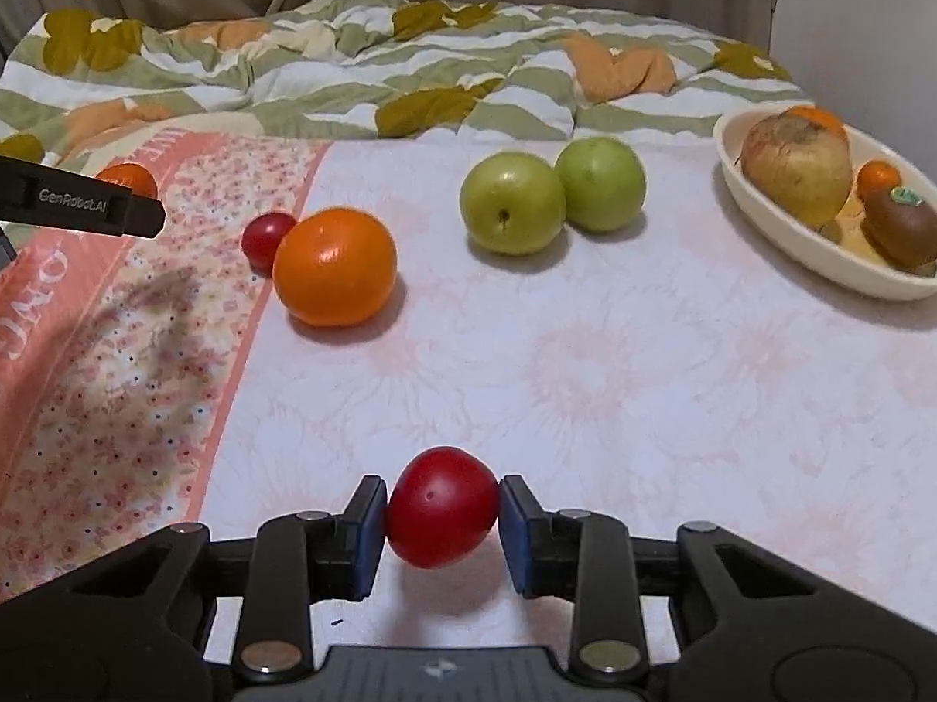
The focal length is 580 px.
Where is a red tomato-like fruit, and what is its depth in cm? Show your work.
Position in the image: (440, 507)
Opposite edges: (402, 560), (478, 459)
Apparent size = sqrt((478 - 402)^2 + (560 - 459)^2) = 126 px
Actual size ≈ 3.2 cm
Distance = focal length * actual size / apparent size = 580 * 3.2 / 126 = 14.7 cm
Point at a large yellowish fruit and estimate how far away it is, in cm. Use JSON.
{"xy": [795, 165], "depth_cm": 26.3}
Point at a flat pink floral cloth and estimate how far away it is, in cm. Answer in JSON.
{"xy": [623, 371], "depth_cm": 24.8}
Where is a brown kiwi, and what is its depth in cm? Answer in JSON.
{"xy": [904, 228], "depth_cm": 26.2}
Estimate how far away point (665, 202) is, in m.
0.331
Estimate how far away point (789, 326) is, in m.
0.261
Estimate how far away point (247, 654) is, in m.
0.058
